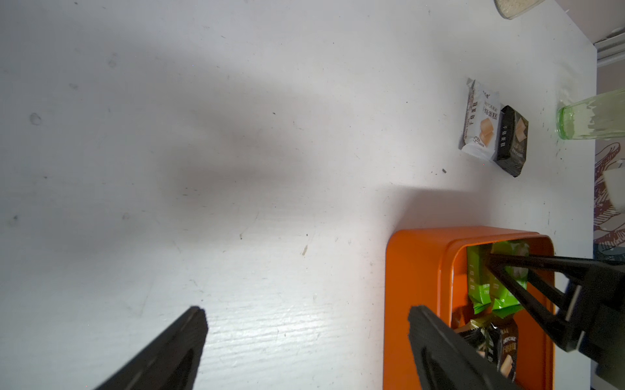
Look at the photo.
Q: The white packet seen at (480,121) sideways from the fingers: how far, in inches? Roughly is fine. Write numbers in words.
A: Right eight inches.
Q: Move the jaws to point at the black packet seen at (512,138): how far each way, in inches? Roughly is fine. Write numbers in words.
A: Right eleven inches; up one inch.
Q: Along the gripper's forward direction, how far do the fingertips have left to the white packet seen at (480,121), in inches? Roughly is fine. Write numbers in words.
A: Eight inches.
Q: how far till the fingertips are even with the black packet seen at (512,138)
I need it in inches. Roughly is fine. Write numbers in words.
A: Nine inches.
